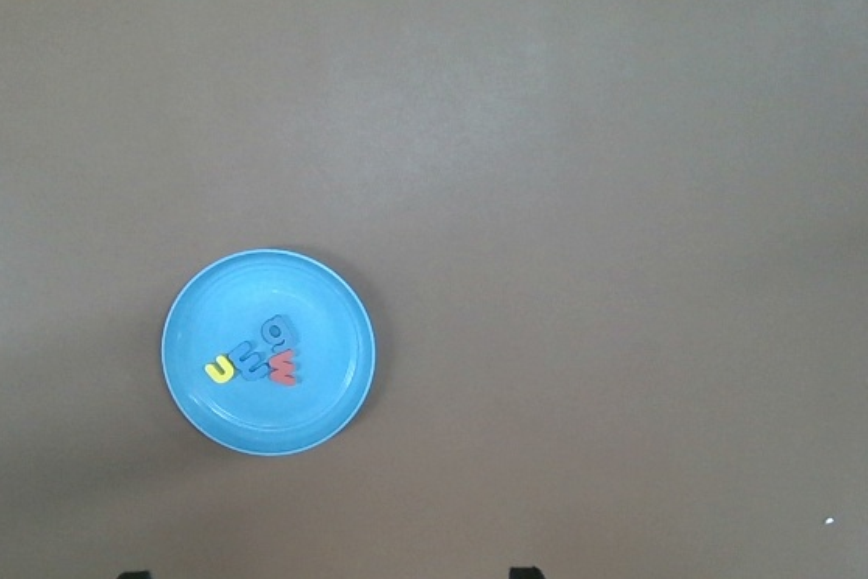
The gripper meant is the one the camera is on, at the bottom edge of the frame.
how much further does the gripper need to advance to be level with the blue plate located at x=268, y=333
About 420 mm.

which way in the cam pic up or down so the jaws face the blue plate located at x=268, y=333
Up.

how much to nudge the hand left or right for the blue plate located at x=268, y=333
Left: 86 mm.

